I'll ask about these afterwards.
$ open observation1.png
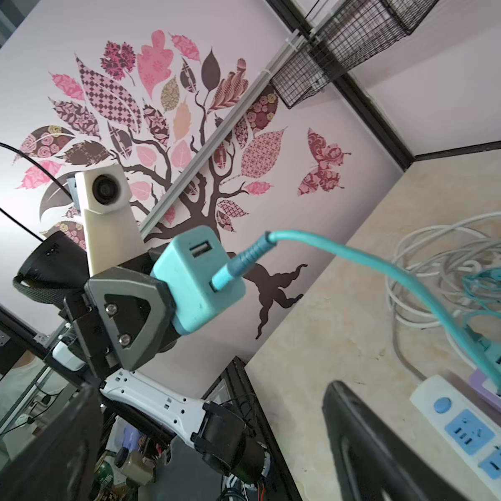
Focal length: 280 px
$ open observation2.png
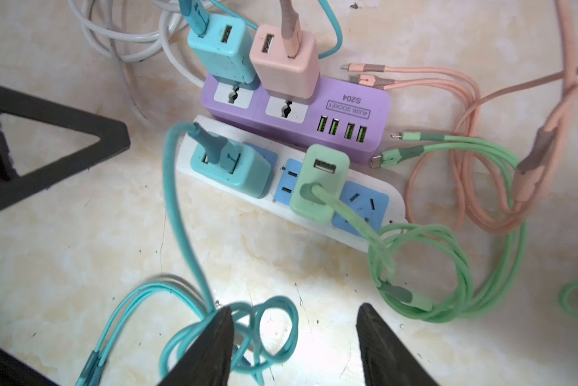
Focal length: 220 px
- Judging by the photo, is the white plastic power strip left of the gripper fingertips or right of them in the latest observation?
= right
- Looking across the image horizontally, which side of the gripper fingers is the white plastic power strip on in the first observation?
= right
